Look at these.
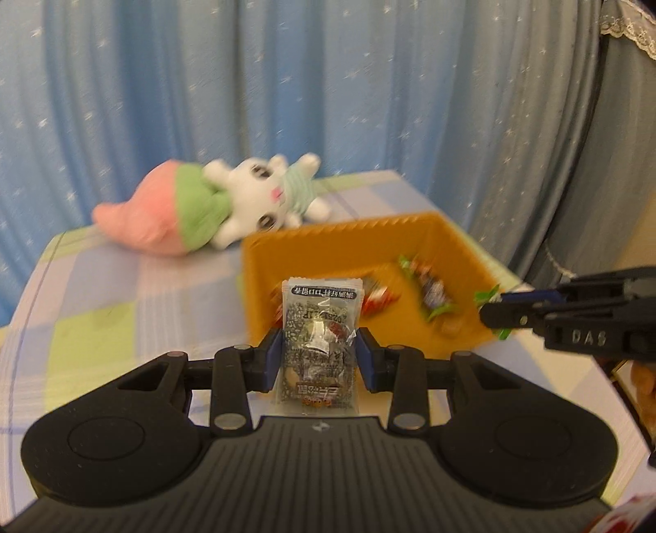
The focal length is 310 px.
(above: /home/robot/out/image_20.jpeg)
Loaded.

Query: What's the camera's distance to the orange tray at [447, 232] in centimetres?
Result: 38.4
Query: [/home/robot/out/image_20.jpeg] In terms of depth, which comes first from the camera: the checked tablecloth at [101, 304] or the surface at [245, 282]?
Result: surface at [245, 282]
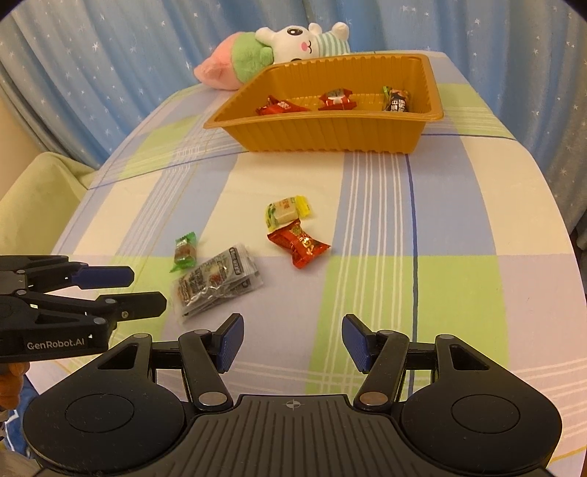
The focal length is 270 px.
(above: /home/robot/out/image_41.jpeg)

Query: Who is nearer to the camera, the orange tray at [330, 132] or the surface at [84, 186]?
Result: orange tray at [330, 132]
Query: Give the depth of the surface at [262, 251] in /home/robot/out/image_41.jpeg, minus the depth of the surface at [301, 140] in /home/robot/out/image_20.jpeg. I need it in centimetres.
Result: -41.8
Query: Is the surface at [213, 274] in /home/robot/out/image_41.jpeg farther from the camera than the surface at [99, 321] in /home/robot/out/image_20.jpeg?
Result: Nope.
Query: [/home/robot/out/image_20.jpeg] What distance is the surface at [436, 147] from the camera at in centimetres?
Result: 81.5
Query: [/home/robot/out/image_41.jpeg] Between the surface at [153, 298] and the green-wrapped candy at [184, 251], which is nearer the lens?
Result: surface at [153, 298]
